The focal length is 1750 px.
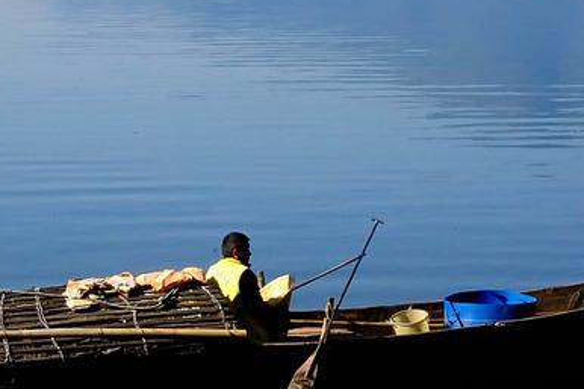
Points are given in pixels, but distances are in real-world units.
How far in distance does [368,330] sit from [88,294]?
8.35 ft

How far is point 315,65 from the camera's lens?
36.4 metres

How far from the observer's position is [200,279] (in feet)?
46.3

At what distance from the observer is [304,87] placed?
32.7m

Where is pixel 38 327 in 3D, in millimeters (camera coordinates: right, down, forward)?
(-1935, 1016, 13245)

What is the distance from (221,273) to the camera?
13.8 metres

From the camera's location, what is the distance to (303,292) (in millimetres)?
17392

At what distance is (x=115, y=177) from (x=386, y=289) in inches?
261

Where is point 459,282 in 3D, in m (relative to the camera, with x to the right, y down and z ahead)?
(1.71, 0.90, 18.11)

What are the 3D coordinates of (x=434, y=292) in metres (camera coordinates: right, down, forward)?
(1.43, 0.99, 17.68)

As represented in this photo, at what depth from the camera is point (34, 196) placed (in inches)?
880

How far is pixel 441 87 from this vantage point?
3341 cm

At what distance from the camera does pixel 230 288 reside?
13695 millimetres

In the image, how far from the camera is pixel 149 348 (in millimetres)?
13279
